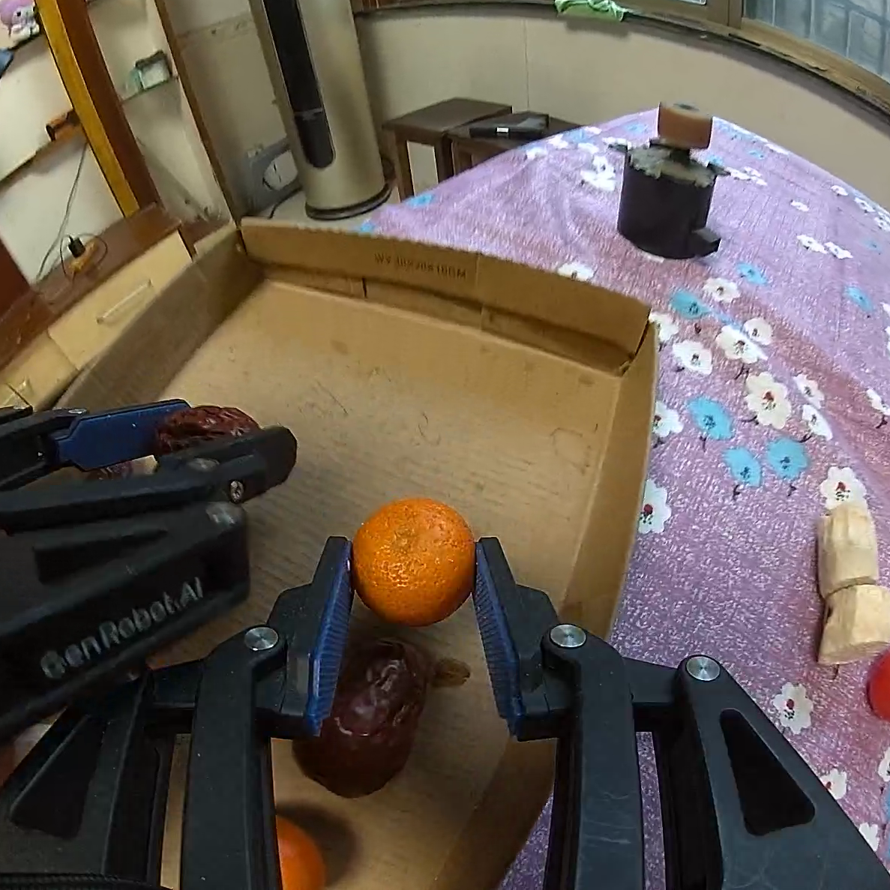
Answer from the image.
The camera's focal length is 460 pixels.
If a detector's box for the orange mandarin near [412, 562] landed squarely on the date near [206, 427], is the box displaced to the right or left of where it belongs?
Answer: left
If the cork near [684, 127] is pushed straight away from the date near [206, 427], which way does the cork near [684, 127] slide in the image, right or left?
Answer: right
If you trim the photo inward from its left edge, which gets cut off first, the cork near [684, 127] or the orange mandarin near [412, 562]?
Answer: the orange mandarin
